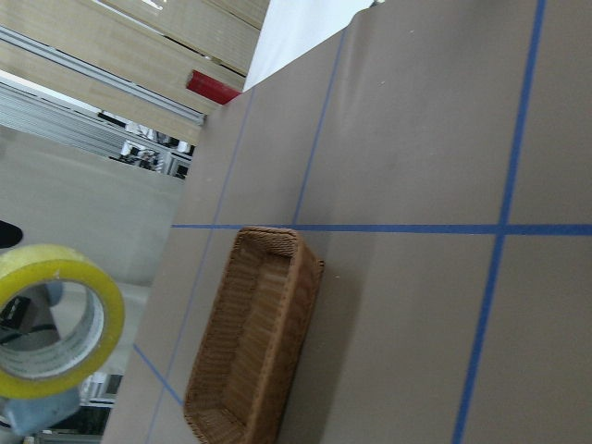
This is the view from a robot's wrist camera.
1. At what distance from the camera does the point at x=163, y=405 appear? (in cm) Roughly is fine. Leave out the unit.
87
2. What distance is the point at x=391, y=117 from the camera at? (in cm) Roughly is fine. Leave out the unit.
57
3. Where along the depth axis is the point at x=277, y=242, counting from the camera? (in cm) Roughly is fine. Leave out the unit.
65
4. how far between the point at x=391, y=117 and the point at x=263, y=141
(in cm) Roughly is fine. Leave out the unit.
35
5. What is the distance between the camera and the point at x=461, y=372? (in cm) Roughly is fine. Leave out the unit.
40
